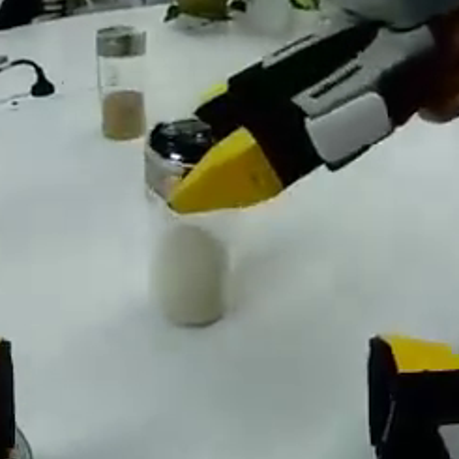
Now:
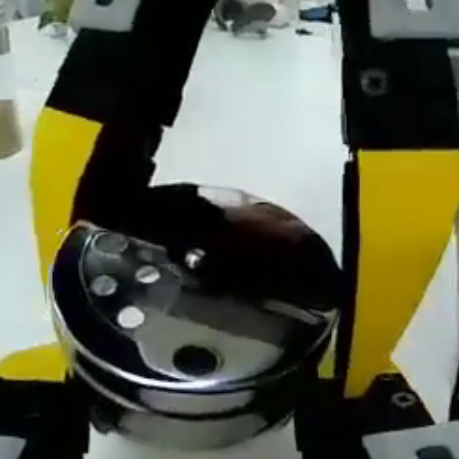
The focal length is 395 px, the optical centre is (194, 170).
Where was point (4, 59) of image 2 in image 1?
[141, 59]
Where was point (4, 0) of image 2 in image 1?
out of view
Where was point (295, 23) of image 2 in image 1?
hidden
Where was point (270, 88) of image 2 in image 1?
hidden
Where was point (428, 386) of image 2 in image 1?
hidden
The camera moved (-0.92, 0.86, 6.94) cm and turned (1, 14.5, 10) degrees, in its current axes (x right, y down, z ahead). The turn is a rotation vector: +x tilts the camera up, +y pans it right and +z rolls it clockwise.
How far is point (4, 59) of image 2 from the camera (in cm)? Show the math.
Match in image 1: (141, 59)
Lens distortion: too large to triangulate
Depth: about 31.8 cm
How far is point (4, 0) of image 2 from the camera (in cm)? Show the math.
Match in image 1: out of view, so can't triangulate
Depth: about 247.9 cm
